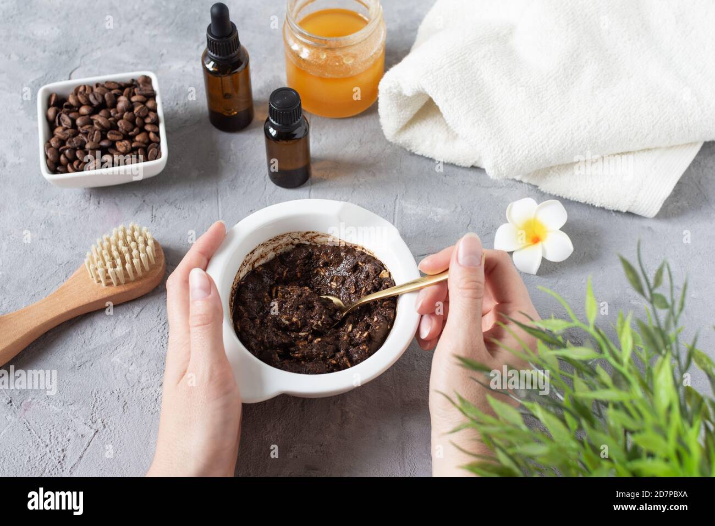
Operator: Pixel column 401, row 139 and the gold spoon at column 388, row 292: which of them is farther from the lens?
Robot: pixel column 401, row 139
Operator: Find the depth of the small amber glass bottle at column 286, row 140. In inches, please. Just the number.
Robot: 27
Operator: Is the gap between the camera and pixel column 490, row 47 smaller than 50 inches? Reply YES or NO.
Robot: YES
